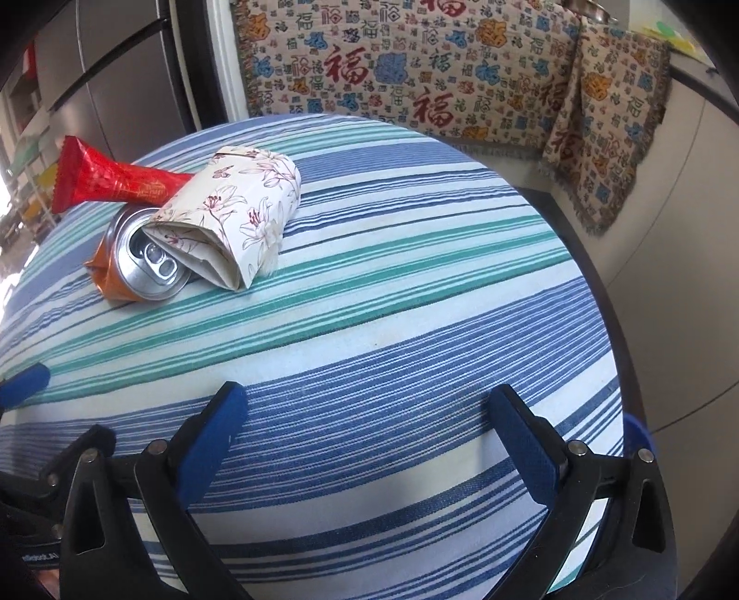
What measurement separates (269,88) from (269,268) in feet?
2.569

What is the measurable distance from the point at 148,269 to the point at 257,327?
0.230 ft

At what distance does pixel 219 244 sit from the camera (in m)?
0.109

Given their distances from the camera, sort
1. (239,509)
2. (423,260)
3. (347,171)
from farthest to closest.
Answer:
(347,171)
(423,260)
(239,509)

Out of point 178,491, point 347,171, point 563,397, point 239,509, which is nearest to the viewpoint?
point 178,491

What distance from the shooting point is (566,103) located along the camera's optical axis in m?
0.503

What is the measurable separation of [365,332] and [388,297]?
23mm

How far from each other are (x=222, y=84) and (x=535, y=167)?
101.6 centimetres

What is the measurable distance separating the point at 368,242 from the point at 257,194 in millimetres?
70

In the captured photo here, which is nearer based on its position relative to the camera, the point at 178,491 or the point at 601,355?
the point at 178,491

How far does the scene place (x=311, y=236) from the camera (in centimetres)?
16.7

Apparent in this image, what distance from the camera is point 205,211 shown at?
10.7 centimetres

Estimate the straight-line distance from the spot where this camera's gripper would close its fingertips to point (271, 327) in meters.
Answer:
0.053

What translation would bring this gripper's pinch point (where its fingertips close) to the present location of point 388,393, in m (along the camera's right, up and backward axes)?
(0.008, 0.000, 0.018)

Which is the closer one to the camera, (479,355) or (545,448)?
(545,448)

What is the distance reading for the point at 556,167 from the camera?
66.7 cm

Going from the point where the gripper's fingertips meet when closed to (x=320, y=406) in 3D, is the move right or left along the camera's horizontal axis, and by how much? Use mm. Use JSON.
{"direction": "left", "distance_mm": 20}

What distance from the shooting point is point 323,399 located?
11.0 centimetres

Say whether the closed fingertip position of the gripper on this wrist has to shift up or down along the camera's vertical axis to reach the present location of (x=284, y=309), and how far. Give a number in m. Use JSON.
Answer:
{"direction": "up", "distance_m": 0.034}

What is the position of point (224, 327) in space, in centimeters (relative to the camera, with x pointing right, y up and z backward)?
(-7.1, -1.2, -12.9)

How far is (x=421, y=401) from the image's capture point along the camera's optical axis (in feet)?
0.359

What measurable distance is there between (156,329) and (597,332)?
25.4cm

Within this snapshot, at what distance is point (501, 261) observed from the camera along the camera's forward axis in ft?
0.513

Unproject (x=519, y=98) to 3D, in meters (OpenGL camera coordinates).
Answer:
(0.443, 0.601, -0.572)

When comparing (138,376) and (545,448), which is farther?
(138,376)

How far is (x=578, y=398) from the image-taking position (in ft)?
0.345

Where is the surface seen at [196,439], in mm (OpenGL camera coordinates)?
(-52, -41, -68)
